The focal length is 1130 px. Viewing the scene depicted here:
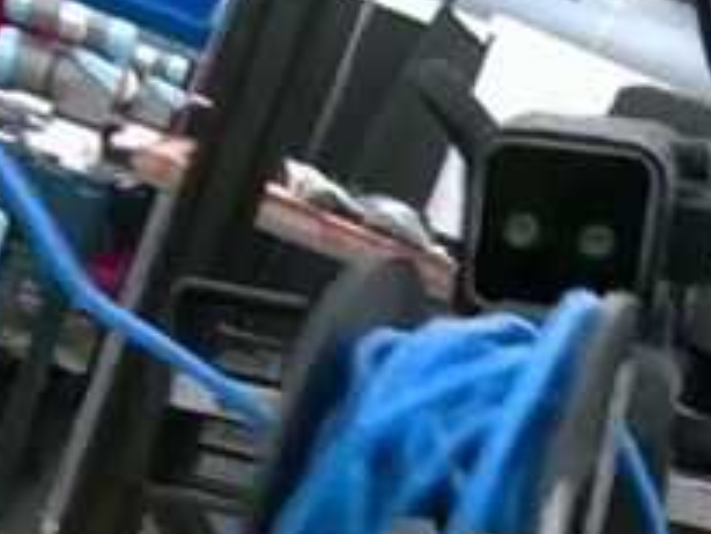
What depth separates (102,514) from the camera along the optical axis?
0.543m

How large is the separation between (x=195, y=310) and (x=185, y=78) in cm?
335.8

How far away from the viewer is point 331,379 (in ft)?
0.448

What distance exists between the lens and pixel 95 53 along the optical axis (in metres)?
2.344

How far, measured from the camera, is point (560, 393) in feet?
0.425

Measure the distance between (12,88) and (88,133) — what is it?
178 millimetres

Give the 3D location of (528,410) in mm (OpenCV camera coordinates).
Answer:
(19, 16, 125)

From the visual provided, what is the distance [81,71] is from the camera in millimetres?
2322

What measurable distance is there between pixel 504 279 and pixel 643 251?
32 mm

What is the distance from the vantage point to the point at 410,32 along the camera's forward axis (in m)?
4.183

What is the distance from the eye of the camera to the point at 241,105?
0.528 metres

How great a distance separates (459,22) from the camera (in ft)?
13.068

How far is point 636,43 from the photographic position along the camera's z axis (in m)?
5.087

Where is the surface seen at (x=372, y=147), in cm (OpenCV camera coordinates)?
(5.8, -41.6, 408.3)

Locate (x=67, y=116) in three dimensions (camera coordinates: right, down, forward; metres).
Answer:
(-0.600, -0.308, 2.366)
